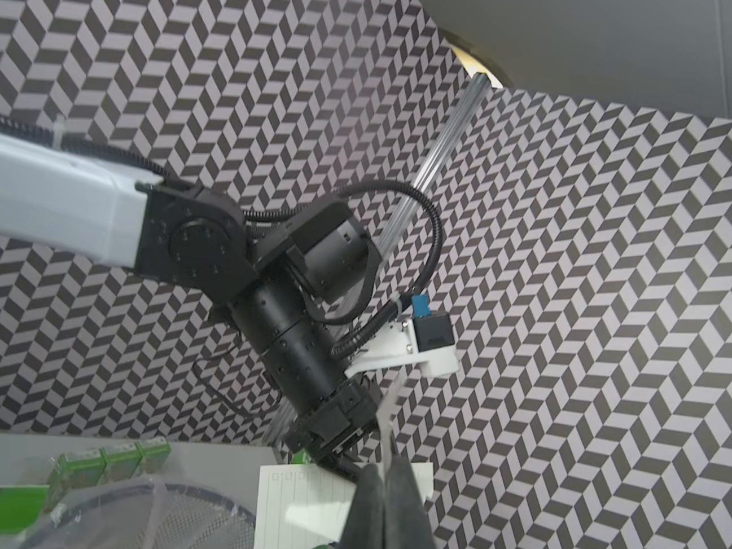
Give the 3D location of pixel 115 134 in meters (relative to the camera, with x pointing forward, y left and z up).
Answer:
(0.533, 0.366, 0.191)

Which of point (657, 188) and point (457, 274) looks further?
point (457, 274)

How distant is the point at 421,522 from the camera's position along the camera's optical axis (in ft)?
0.231

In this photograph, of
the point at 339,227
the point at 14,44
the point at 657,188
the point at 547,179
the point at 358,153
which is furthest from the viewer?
the point at 358,153

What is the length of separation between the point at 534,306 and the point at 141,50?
680 millimetres

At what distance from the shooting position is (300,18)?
0.605m

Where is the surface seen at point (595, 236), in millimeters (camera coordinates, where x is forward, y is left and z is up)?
(588, -347, 55)

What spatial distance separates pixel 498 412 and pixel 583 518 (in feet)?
0.496

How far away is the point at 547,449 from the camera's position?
0.535 metres

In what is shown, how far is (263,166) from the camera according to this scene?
0.672 metres

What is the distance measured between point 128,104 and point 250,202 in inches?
9.11

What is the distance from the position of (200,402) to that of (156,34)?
2.110ft

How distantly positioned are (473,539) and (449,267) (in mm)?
685

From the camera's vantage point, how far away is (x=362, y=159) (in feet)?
2.563

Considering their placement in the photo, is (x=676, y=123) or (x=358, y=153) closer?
(x=676, y=123)

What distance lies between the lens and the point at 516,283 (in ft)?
2.101

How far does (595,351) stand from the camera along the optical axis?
53.8 centimetres

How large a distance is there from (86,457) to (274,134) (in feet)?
1.849

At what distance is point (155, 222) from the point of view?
0.772 ft

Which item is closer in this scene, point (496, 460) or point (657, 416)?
point (657, 416)

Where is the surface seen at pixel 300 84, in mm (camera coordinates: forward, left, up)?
(649, 114, 311)

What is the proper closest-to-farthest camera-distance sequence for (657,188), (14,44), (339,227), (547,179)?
(339,227) < (14,44) < (657,188) < (547,179)

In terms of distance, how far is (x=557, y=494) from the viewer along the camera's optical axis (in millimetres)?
511
